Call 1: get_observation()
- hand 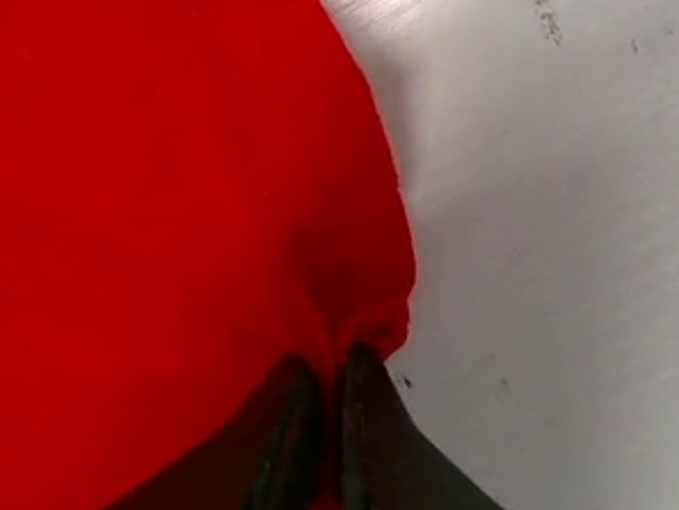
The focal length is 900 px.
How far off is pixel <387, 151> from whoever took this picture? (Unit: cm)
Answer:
13.8 cm.
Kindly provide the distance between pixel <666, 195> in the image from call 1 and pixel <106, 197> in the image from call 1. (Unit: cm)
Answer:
8.8 cm.
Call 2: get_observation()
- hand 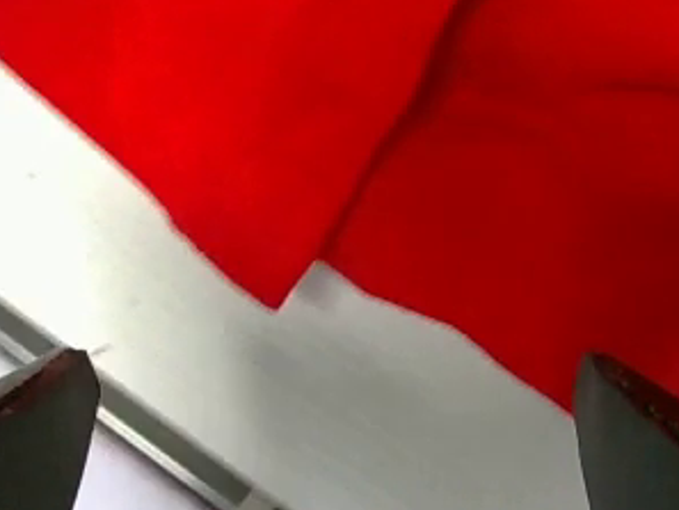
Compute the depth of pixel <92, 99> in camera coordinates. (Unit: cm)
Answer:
19.8 cm.
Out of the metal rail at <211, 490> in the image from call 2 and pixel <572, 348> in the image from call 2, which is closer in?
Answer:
Pixel <572, 348> in the image from call 2.
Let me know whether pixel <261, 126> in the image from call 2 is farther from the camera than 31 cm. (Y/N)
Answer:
N.
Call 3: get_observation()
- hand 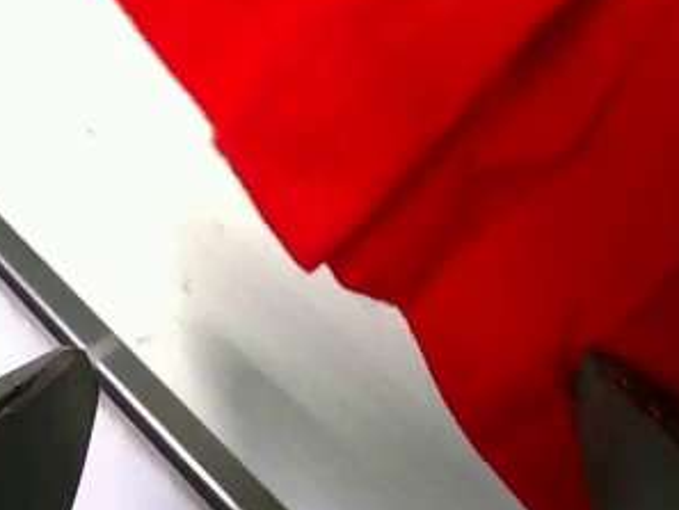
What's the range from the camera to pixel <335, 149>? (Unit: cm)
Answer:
15.5 cm.
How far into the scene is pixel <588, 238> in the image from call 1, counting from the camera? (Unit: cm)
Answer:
14.2 cm.
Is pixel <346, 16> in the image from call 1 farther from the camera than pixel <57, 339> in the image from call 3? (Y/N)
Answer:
N.
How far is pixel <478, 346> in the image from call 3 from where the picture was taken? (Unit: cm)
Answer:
15.1 cm.
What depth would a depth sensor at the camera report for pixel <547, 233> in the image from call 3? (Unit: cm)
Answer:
14.2 cm.
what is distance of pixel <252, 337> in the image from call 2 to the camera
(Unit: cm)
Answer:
21.1 cm.
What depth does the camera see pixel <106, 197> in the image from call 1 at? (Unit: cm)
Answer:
14.1 cm.
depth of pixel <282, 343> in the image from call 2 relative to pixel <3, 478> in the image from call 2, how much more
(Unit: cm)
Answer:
9.5 cm.
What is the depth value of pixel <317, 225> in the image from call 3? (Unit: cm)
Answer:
16.2 cm.
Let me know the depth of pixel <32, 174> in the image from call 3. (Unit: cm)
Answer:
20.3 cm.
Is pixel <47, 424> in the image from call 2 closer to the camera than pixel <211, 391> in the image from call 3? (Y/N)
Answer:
Y.
